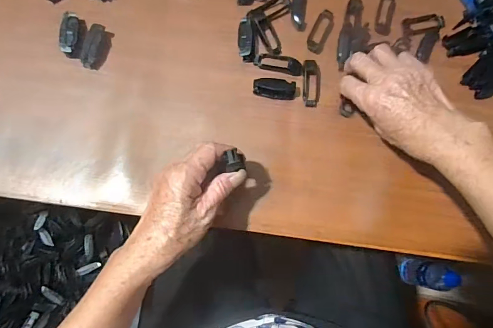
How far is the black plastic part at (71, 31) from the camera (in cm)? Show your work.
Edge pixels: (73, 13), (65, 54)
True size ≈ 4.8 cm
Apparent size = √((73 - 65)² + (54 - 13)²) = 42 px
Focal length ≈ 370 px
Depth = focal length × true size / apparent size = 370 × 4.8 / 42 = 42.3 cm
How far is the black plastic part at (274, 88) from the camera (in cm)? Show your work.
Edge pixels: (253, 86), (297, 90)
True size ≈ 5.0 cm
Apparent size = √((297 - 253)² + (90 - 86)²) = 44 px
Depth = focal length × true size / apparent size = 370 × 5.0 / 44 = 42.0 cm
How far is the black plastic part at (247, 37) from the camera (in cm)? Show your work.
Edge pixels: (247, 17), (247, 62)
True size ≈ 5.2 cm
Apparent size = 62 - 17 = 45 px
Depth = focal length × true size / apparent size = 370 × 5.2 / 45 = 42.8 cm
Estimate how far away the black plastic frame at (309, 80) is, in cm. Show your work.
Edge pixels: (312, 59), (310, 107)
True size ≈ 5.6 cm
Apparent size = √((312 - 310)² + (107 - 59)²) = 48 px
Depth = focal length × true size / apparent size = 370 × 5.6 / 48 = 43.2 cm
